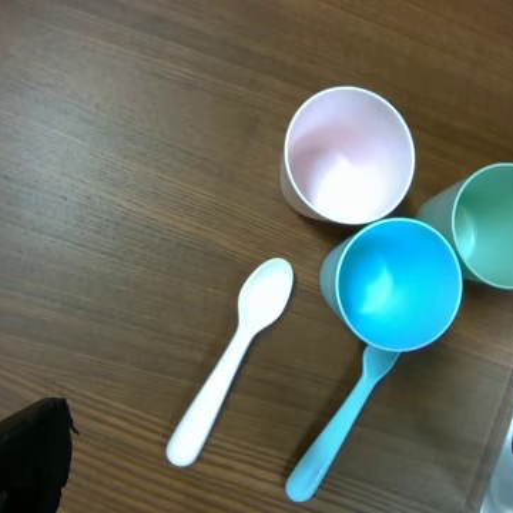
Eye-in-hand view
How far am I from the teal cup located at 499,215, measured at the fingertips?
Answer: approx. 28.8 centimetres
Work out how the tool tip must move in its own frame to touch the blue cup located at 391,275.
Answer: right 6.9 centimetres / down 8.8 centimetres / forward 22.6 centimetres
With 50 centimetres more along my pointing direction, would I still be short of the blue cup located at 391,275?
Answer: no
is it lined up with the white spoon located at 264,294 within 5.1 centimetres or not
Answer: no
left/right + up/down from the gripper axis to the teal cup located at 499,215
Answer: right 14.7 centimetres / down 4.8 centimetres
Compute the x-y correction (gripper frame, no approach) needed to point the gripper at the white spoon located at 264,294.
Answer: left 2.2 centimetres / down 9.5 centimetres
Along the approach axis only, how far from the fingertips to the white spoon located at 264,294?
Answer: approx. 21.1 centimetres
